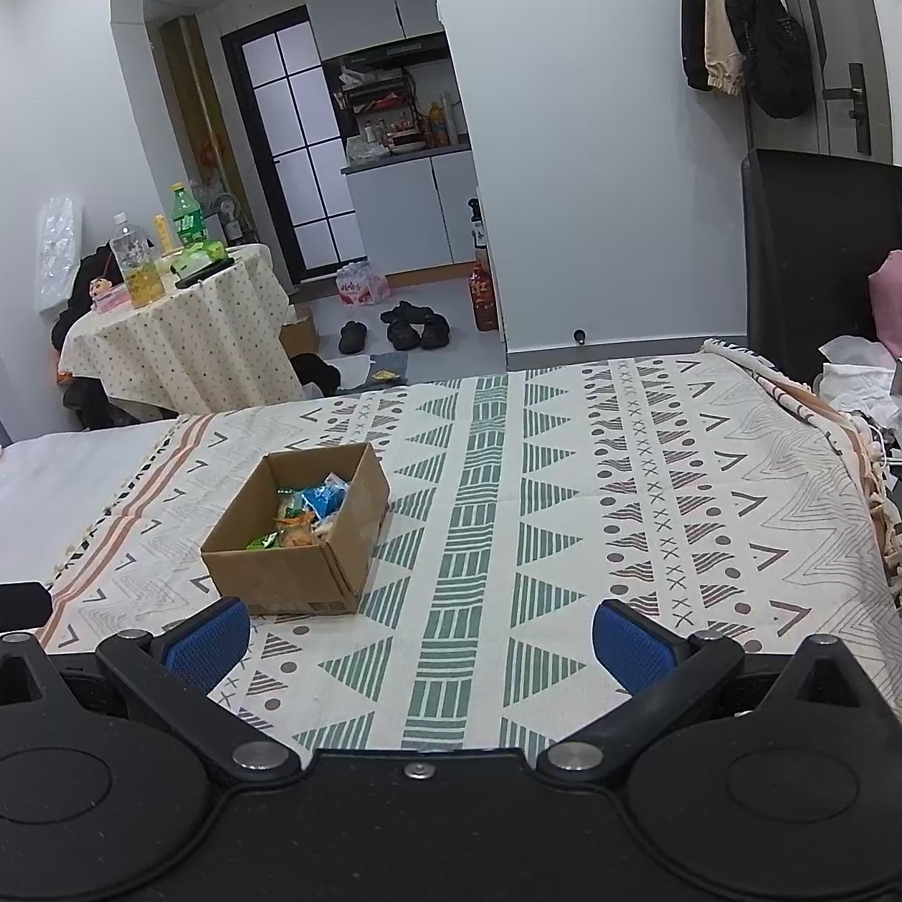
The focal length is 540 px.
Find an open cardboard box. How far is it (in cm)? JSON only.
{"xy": [283, 574], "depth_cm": 50.9}
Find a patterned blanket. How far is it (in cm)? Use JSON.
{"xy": [620, 502], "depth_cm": 58.9}
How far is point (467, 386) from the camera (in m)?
0.897
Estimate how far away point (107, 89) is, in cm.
133.8
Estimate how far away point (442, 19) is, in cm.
119.6
